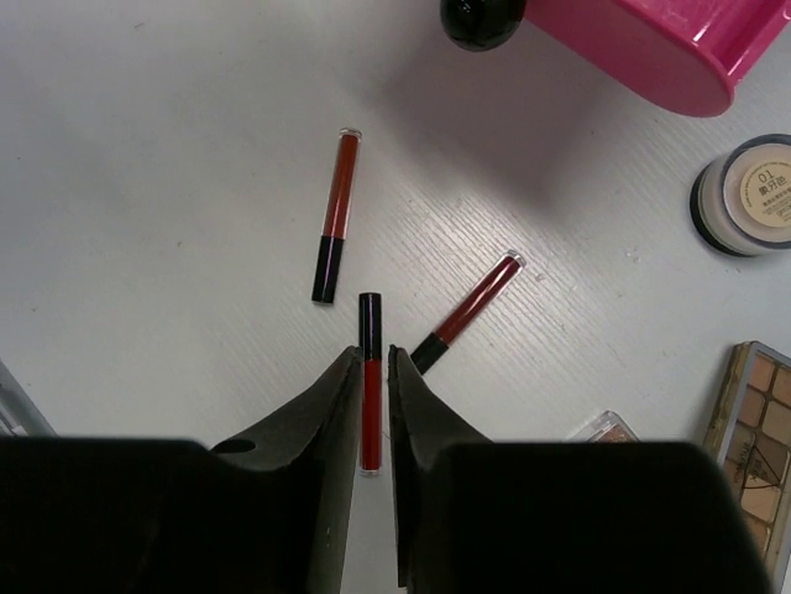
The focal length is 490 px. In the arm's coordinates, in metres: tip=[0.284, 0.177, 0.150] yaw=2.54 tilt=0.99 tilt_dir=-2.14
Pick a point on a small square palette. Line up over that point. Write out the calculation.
Small square palette: pixel (748, 438)
Going straight down, the gripper lands at: (395, 355)
Gap right in the picture ≈ 0.187 m
Gap up in the picture ≈ -0.041 m
Picture right, in the arm's axes = (cos(yaw), sin(yaw)) = (cos(2.54), sin(2.54)) = (-0.824, 0.566)
Picture up, in the arm's axes = (-sin(yaw), cos(yaw)) = (-0.566, -0.824)
Move = gap right * picture right + gap up * picture up = 0.187 * (-0.824, 0.566) + (-0.041) * (-0.566, -0.824) = (-0.131, 0.140) m
Goal = tip + move = (0.284, 0.177) + (-0.131, 0.140) = (0.153, 0.317) m
Length of the move = sqrt((-0.131)^2 + 0.140^2) = 0.192 m
Lined up before the move (within 0.02 m)? 0.192 >= 0.02, so no
